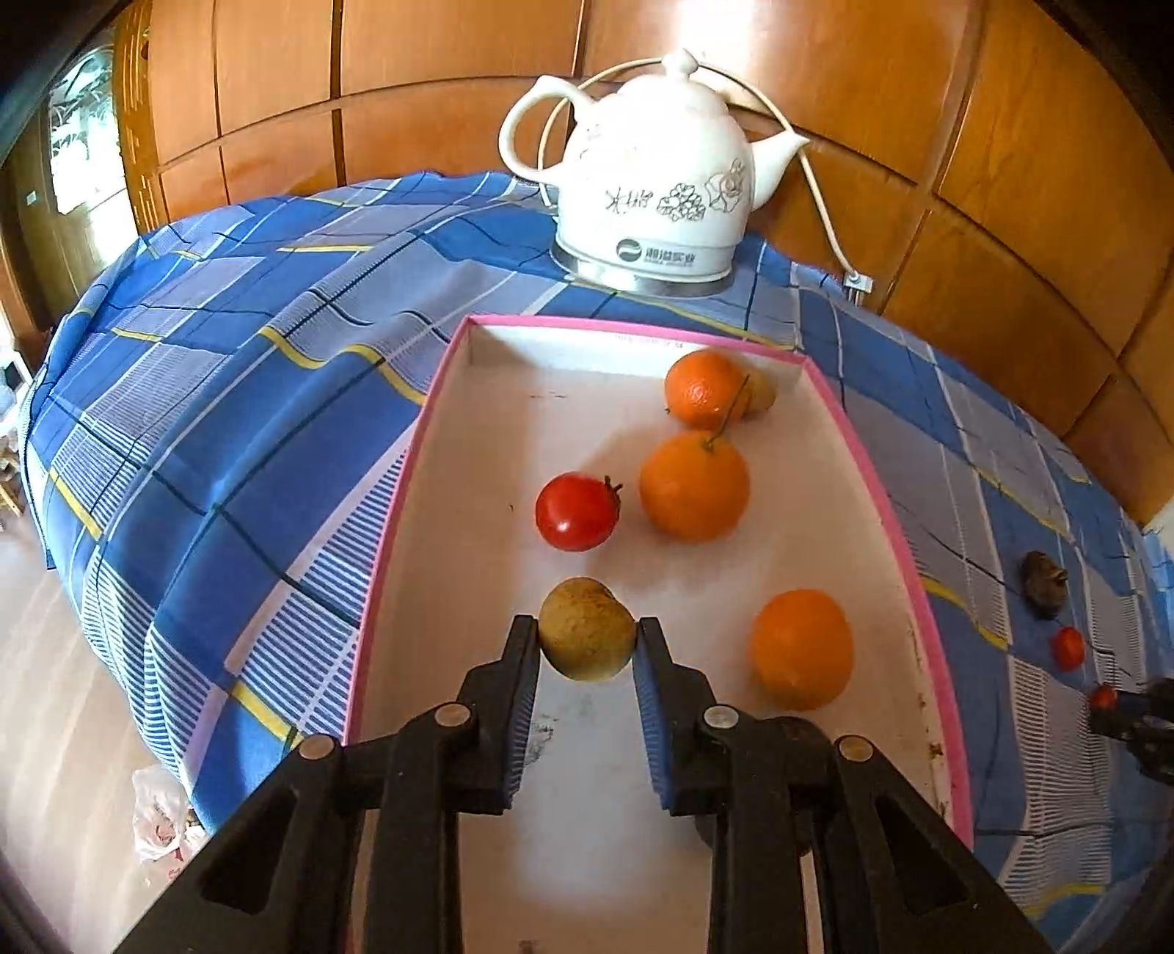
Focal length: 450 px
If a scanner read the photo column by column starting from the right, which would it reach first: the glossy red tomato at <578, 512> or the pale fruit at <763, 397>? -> the pale fruit
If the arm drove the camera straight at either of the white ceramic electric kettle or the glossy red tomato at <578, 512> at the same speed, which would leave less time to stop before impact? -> the glossy red tomato
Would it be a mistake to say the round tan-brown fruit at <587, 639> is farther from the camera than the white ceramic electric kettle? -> yes
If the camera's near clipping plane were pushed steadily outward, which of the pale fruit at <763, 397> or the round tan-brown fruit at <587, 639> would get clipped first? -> the round tan-brown fruit
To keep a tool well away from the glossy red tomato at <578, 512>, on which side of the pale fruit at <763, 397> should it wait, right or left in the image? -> right
